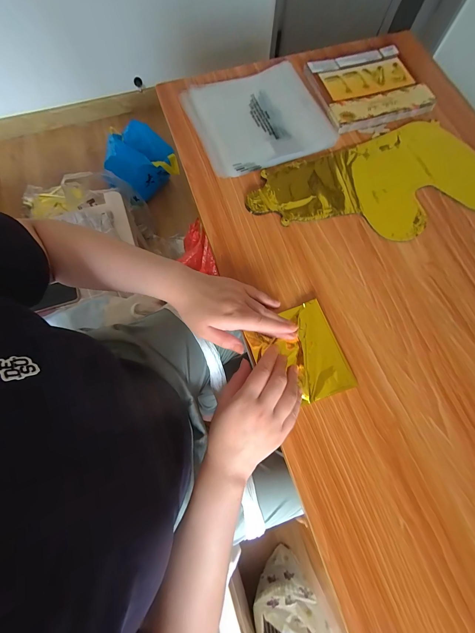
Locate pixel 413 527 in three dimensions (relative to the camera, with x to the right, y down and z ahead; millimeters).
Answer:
(196, 235, 285)

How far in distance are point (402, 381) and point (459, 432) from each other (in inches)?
3.34

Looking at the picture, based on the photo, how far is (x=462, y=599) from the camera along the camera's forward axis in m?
0.270

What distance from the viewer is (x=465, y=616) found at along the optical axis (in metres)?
0.268

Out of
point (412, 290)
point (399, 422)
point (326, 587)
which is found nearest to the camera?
point (399, 422)

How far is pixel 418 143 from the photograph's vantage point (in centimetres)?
45.0

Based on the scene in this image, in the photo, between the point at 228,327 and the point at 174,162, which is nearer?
the point at 228,327

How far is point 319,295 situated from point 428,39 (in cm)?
79.1

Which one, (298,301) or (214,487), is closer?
(214,487)

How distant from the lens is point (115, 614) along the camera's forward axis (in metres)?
0.179

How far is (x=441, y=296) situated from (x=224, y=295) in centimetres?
31.6

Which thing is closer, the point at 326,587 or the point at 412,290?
the point at 412,290

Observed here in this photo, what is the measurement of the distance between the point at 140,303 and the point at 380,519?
23.57 inches

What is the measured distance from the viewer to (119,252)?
1.125 feet

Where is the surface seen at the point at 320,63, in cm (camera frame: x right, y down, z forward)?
(15.6, -47.4, 47.8)

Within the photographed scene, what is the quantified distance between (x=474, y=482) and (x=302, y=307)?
0.285m

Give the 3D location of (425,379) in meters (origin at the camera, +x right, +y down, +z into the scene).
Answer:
(0.249, 0.083, 0.337)

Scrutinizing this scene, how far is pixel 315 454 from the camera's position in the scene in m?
0.308

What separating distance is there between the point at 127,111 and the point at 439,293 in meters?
1.800

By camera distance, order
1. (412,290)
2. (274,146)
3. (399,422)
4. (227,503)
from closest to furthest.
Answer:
(227,503)
(399,422)
(412,290)
(274,146)

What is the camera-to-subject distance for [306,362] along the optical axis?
1.114 ft

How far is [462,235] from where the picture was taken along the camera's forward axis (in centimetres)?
39.7

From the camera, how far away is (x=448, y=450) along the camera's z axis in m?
0.309
